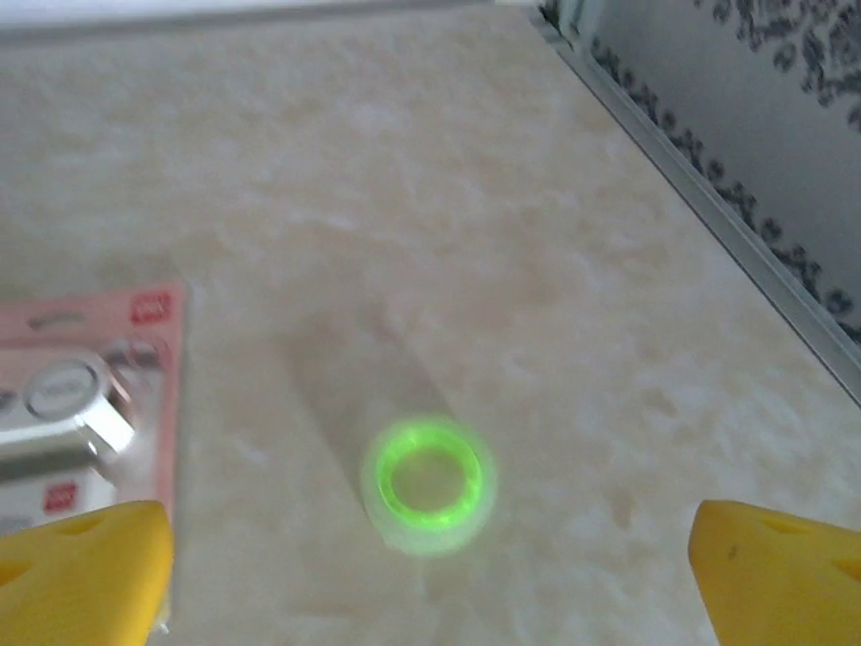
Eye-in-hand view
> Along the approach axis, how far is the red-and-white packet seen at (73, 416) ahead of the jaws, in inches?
2.7 inches
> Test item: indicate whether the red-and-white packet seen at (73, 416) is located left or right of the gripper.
left
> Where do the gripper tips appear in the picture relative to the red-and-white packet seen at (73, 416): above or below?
below
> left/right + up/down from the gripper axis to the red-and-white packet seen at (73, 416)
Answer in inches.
left: 4.5 inches; down: 1.0 inches
